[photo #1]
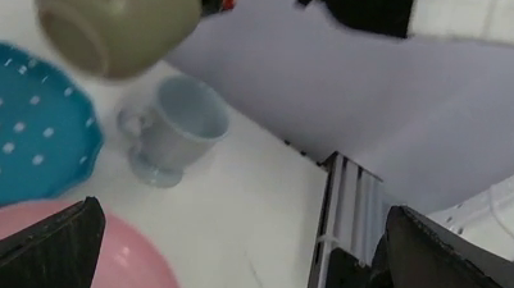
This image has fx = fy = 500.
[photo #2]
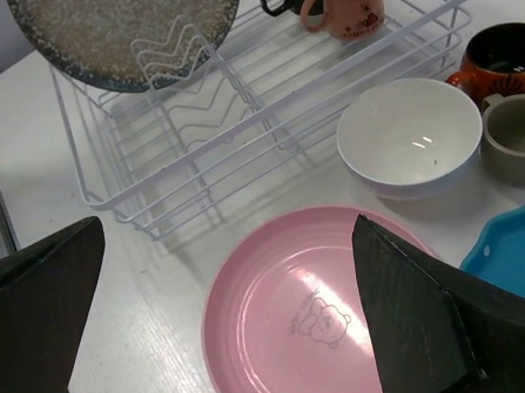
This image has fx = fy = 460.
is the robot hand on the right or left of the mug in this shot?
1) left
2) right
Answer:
1
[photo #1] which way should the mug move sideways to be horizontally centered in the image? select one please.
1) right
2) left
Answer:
1
